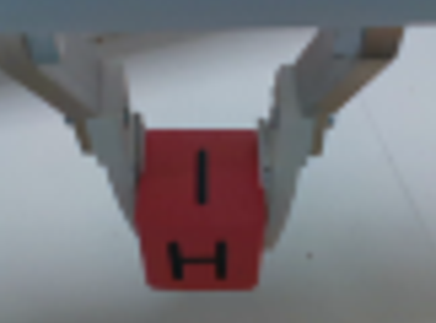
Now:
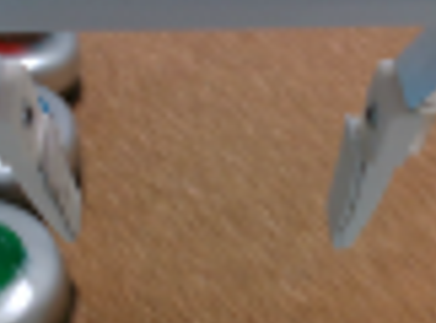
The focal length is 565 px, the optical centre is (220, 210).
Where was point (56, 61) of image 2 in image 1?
out of view
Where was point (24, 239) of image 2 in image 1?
out of view
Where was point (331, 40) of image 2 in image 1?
out of view
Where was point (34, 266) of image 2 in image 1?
out of view
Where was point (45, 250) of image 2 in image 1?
out of view
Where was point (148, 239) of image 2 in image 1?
out of view
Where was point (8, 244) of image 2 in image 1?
out of view
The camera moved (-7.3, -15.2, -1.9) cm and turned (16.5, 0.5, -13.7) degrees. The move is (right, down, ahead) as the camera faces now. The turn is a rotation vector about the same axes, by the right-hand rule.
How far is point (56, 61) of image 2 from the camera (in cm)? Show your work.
Same point in image 1: out of view, so can't triangulate
Estimated depth ~ 29.9 cm
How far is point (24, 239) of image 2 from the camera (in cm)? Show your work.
Same point in image 1: out of view, so can't triangulate
Estimated depth ~ 21.9 cm
